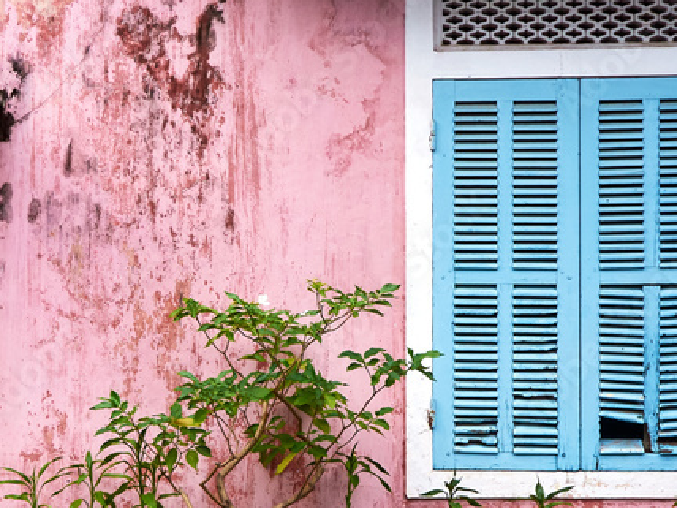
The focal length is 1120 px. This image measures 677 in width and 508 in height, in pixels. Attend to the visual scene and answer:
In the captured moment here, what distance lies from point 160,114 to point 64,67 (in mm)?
455

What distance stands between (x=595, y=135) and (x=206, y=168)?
1.60m

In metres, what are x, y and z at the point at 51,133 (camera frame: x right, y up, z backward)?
(-1.20, 0.51, -4.62)

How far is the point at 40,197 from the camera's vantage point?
4589mm

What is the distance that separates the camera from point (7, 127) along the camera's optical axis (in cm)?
460

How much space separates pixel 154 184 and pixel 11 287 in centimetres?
73

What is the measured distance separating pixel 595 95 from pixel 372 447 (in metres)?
1.70

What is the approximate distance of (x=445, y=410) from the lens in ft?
15.1

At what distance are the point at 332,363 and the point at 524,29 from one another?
161 cm

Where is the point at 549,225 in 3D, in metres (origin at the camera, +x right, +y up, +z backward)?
(0.85, 0.11, -4.70)

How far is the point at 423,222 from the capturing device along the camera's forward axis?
15.3 feet

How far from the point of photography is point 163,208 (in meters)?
4.61

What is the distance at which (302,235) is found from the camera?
4.65m

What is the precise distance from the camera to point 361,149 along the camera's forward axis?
4691 millimetres

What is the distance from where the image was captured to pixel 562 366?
4.63 m

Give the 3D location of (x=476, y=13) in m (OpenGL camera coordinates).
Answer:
(0.57, 1.00, -4.84)

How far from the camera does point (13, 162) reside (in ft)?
15.1

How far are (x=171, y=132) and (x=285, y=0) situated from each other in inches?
28.6
